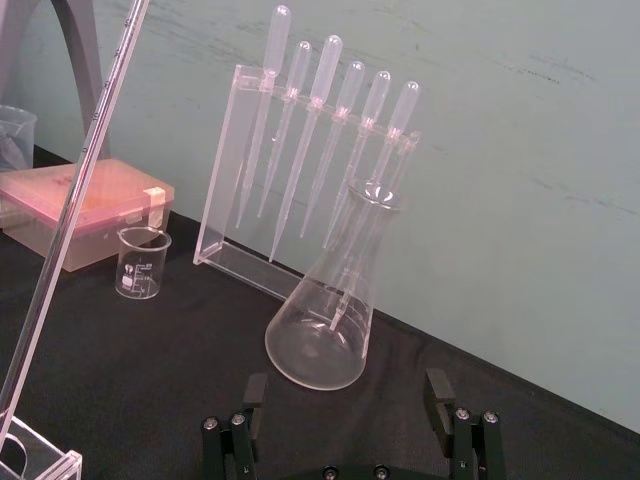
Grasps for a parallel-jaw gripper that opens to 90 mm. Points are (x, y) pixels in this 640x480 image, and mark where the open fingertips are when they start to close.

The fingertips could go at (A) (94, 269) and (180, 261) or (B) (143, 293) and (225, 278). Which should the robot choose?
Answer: A

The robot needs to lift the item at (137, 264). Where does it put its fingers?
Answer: [[100, 263], [179, 270]]

